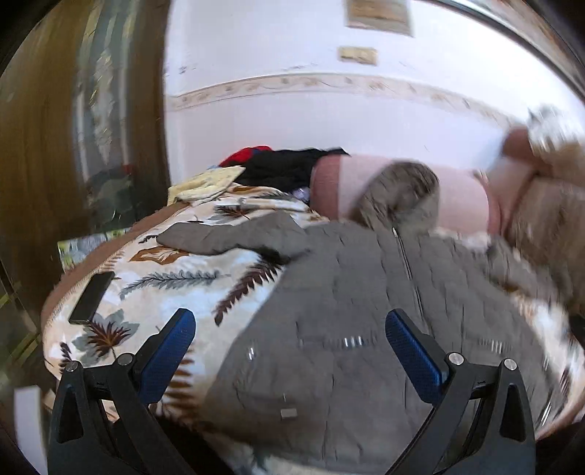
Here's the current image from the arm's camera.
Please report the distance between the lens and the pale yellow cloth at 208,185.
1) 34.1 in 2) 20.6 in
1
Tell me how far into the scene the pink bolster cushion at 457,197 sits, measured from the camera.
1) 25.6 in 2) 43.0 in
1
Which one's further back, the white wall at 293,113 or the grey quilted jacket at 347,311?
1) the white wall 2) the grey quilted jacket
1
Estimate the true distance between the spot at pixel 221,325 and the pale yellow cloth at 208,185.
1) 27.5 in 2) 17.1 in
1
Report the depth value at the leaf-patterned blanket at 176,278.
1) 28.8 in 2) 50.0 in 3) 16.6 in 4) 9.5 in
3
How distant is the white wall at 293,113 from the spot at pixel 362,163?
1) 3.6 in 2) 17.1 in 3) 1.7 in 4) 7.9 in
2
how far away is the fur-trimmed hood at 402,194 from the camera in this shot
1) 25.6 in 2) 55.1 in 3) 11.9 in 4) 5.5 in
1
